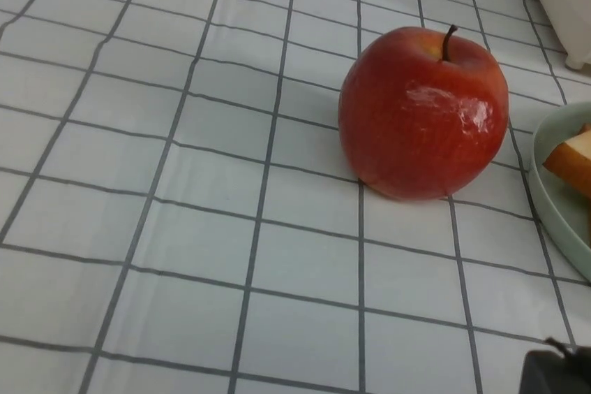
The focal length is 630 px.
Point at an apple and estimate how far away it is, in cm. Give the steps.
Location: (422, 110)
Opposite edges: (421, 28), (425, 199)
Size in pixels = sqrt((425 - 421)^2 + (199 - 28)^2) = 171 px
Real size ≈ 7.7 cm
Distance = focal length * real size / size in pixels = 630 * 7.7 / 171 = 28.4 cm
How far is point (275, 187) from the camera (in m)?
0.293
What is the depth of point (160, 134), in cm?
29.9
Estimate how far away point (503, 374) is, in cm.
25.0
